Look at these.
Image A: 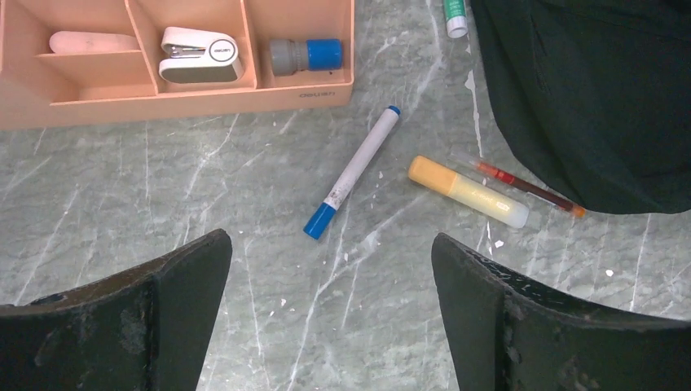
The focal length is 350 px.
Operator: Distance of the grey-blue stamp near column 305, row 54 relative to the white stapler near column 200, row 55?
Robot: Around 8.9 cm.
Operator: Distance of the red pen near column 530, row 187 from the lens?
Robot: Somewhere near 33.4 cm.
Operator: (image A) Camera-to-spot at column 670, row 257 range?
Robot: Depth: 34.1 cm.
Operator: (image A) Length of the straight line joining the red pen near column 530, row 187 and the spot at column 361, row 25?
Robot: Looks like 23.2 cm.
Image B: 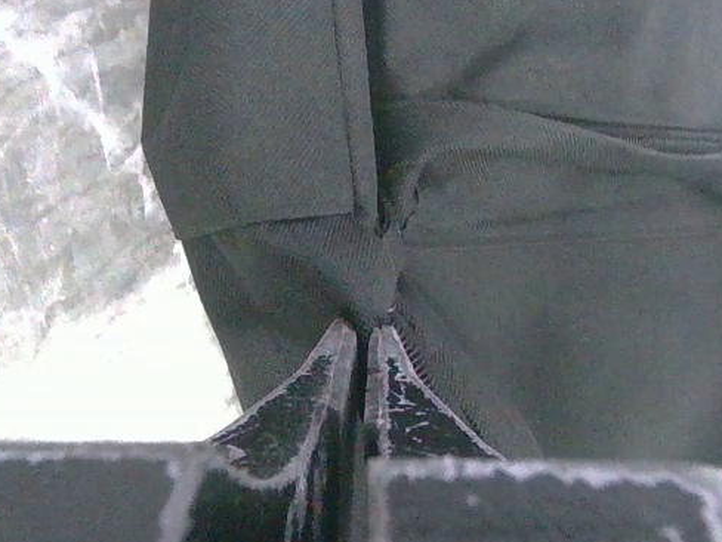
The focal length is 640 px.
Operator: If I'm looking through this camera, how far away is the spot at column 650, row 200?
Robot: Its depth is about 26.9 cm.
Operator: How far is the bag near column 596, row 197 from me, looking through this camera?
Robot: Depth: 25.6 cm.
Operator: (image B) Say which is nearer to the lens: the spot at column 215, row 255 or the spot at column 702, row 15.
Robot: The spot at column 215, row 255 is the nearer one.
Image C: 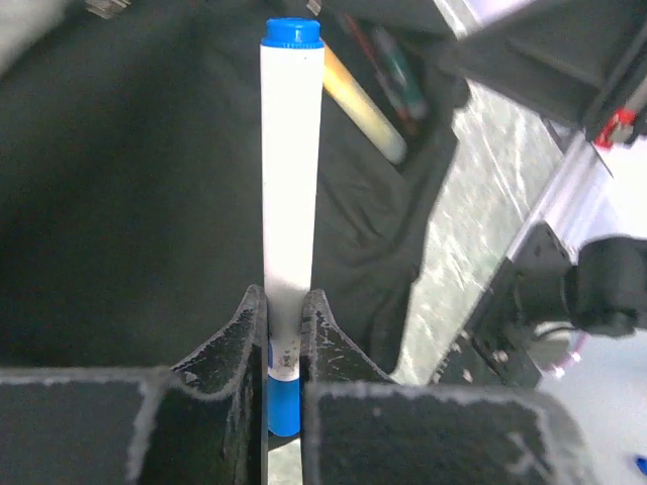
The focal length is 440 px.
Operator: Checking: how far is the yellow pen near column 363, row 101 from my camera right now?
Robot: Depth: 32.6 cm.
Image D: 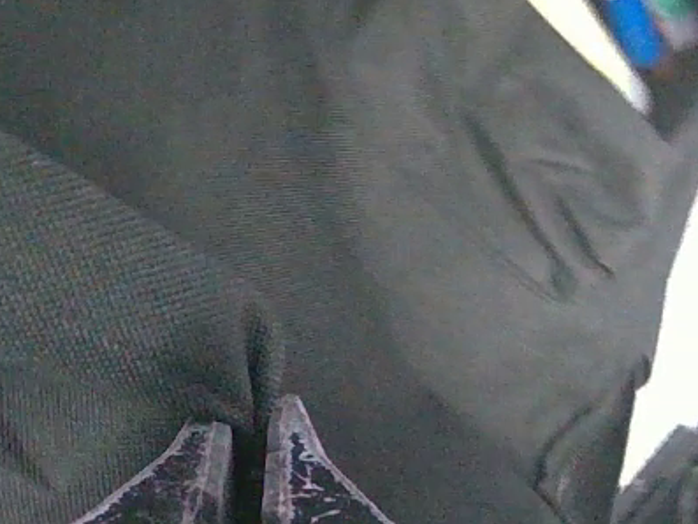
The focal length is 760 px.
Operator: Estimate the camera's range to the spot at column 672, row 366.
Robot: I'd say 45.1 cm.
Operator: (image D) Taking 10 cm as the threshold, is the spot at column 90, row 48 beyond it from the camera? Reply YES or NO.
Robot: YES
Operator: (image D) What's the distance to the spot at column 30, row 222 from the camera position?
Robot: 12.8 cm.
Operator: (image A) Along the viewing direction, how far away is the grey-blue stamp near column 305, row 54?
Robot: Maybe 31.5 cm.
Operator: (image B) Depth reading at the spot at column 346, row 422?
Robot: I'd say 10.0 cm.
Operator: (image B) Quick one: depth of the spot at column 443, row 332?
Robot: Approximately 22.7 cm.
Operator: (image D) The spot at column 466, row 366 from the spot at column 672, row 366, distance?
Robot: I get 17.7 cm.
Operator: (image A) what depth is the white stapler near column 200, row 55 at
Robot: Roughly 28.4 cm.
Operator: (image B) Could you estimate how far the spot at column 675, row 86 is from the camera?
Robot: It's about 25.9 cm away.
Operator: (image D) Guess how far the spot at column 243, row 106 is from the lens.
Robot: Approximately 26.3 cm.
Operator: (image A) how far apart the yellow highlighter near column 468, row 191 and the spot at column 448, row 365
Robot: I'd say 15.5 cm.
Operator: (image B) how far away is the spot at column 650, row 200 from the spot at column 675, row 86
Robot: The distance is about 4.8 cm.
